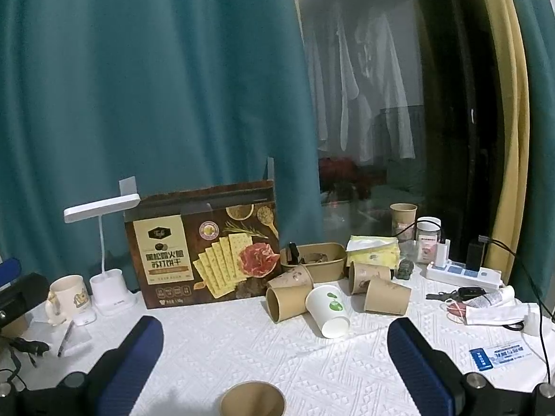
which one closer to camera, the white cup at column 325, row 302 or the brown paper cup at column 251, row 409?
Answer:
The brown paper cup.
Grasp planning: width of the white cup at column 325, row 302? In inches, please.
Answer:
2.4 inches.
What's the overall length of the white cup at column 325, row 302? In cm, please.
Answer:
10.0 centimetres.
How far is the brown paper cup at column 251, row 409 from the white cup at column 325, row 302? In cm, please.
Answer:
23.9 centimetres.
